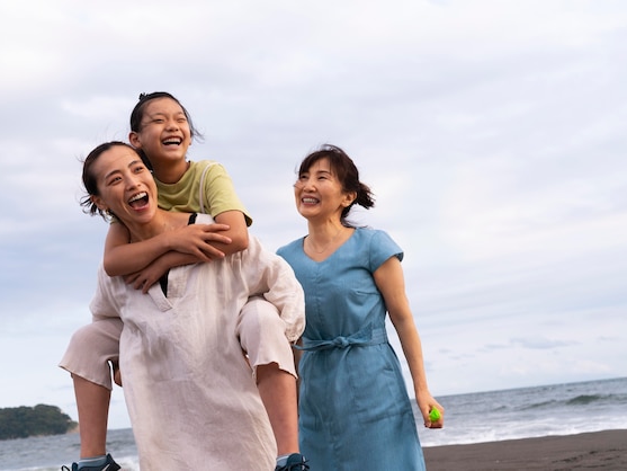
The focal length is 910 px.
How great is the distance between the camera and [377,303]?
12.0ft

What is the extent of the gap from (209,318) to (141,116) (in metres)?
0.76

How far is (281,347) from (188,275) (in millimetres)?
409

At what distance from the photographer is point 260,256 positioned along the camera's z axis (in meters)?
2.90

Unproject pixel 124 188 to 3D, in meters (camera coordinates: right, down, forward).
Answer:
(-0.59, -0.15, 2.85)

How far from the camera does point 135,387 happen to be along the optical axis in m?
2.85

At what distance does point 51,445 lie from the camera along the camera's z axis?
125 feet

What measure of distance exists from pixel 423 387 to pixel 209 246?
46.5 inches

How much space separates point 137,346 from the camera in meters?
2.88

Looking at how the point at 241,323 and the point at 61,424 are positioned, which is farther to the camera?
the point at 61,424

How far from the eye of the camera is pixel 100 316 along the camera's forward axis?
10.0ft

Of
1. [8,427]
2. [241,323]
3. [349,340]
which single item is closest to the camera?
[241,323]

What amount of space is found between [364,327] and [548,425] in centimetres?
1467

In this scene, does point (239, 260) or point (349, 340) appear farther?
point (349, 340)

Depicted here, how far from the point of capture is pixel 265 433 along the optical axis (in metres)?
2.86

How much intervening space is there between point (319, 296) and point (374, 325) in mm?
249

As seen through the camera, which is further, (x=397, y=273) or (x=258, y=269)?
(x=397, y=273)

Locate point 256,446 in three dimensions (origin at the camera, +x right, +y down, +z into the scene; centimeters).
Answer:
(-18, 66, 285)

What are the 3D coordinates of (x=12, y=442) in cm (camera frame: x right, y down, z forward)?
(-1604, 1103, 4842)

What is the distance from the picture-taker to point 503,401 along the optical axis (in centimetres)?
2987

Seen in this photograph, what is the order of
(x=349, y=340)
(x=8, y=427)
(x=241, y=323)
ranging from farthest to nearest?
(x=8, y=427) → (x=349, y=340) → (x=241, y=323)

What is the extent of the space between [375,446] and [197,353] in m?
1.03

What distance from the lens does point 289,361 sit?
2732 mm
